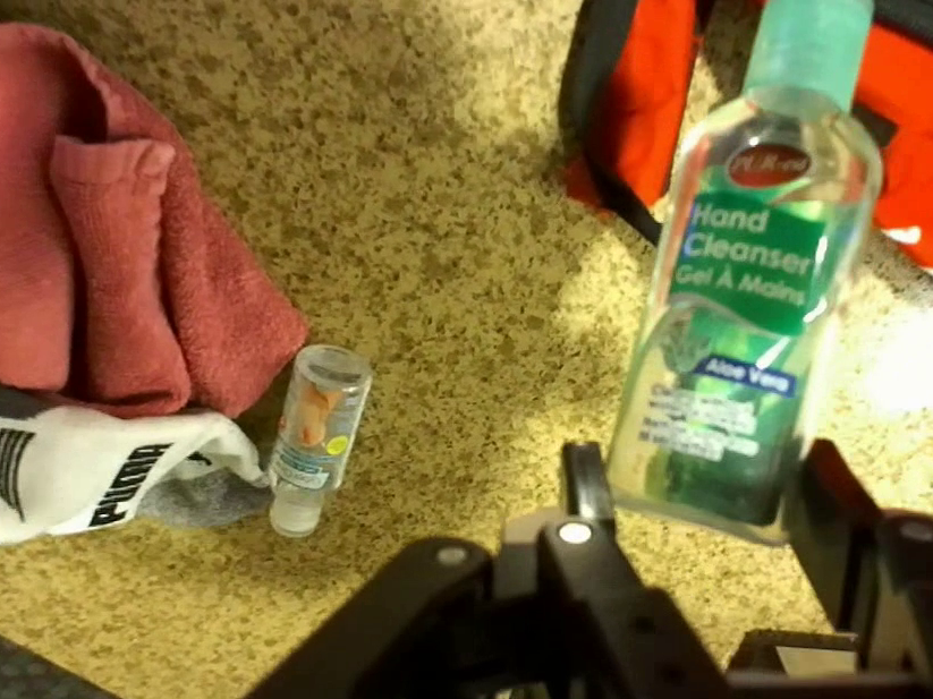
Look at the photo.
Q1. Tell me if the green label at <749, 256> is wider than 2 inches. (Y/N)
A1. N

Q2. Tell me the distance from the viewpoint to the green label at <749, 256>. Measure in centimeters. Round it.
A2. Around 15 centimeters

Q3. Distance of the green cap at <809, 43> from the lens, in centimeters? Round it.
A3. Around 16 centimeters

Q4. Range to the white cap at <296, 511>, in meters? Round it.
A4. Around 0.40 meters

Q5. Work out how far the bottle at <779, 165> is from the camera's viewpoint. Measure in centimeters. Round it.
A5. Around 15 centimeters

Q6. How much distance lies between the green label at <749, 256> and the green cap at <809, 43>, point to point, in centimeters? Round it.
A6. Around 4 centimeters

